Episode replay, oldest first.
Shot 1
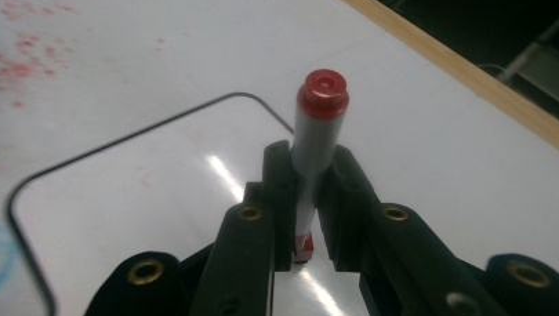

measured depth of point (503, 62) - 133.3 cm
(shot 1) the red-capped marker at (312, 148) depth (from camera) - 8.2 cm
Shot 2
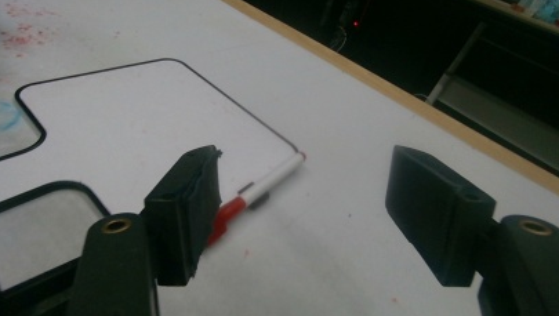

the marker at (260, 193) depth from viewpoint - 22.5 cm
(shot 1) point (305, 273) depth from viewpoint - 15.4 cm
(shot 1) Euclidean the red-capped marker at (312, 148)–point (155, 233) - 10.7 cm
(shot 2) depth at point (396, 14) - 163.1 cm
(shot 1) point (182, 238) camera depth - 15.2 cm
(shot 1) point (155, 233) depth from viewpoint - 15.0 cm
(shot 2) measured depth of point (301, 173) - 26.2 cm
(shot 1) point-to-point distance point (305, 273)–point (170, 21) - 23.8 cm
